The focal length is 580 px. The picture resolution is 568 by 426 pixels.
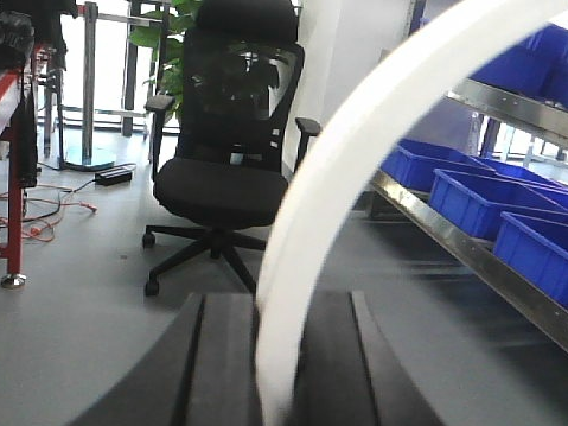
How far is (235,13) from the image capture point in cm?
214.9

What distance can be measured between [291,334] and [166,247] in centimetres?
234.3

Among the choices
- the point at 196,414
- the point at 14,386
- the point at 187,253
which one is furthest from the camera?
the point at 187,253

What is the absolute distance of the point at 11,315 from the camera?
1.86 meters

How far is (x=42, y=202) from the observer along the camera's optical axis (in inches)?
101.67

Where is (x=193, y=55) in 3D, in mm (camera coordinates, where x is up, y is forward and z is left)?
(592, 2163, 338)

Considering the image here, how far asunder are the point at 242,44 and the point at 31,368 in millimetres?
1298

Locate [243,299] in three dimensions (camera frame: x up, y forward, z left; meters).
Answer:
(-0.014, 0.099, 0.007)

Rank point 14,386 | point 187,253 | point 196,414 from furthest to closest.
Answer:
point 187,253
point 14,386
point 196,414

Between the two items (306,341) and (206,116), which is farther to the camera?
(206,116)

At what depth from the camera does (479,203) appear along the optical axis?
81.76 inches

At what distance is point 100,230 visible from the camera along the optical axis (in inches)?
95.72

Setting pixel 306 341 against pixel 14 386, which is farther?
pixel 14 386

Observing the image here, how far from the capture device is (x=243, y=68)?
2194 mm

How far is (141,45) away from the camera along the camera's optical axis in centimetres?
308.0

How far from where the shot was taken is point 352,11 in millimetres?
2610

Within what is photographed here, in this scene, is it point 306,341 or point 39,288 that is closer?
point 306,341

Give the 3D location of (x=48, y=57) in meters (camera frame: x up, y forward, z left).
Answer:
(0.590, 2.185, 0.895)

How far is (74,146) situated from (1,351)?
1711 millimetres

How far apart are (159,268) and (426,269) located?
1.15 metres

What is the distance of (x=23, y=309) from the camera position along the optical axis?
189.1 centimetres

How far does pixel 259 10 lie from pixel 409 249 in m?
1.26

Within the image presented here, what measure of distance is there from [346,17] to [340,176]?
2.69 metres
